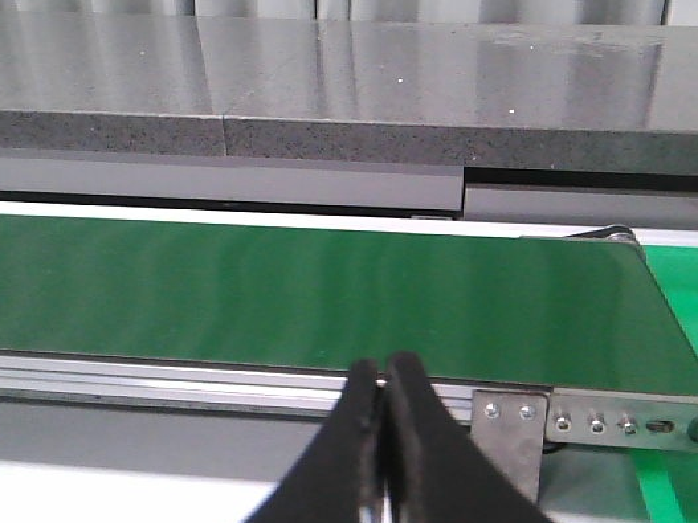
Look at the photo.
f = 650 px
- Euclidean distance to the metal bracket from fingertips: 0.204 metres
